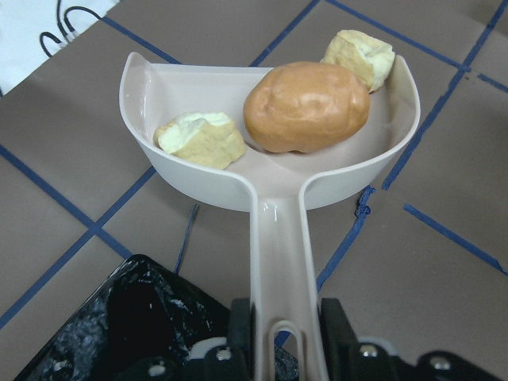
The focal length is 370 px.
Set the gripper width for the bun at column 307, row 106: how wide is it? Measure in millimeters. 55mm
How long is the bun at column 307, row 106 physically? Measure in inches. 3.1in
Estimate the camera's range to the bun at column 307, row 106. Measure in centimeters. 21.6cm
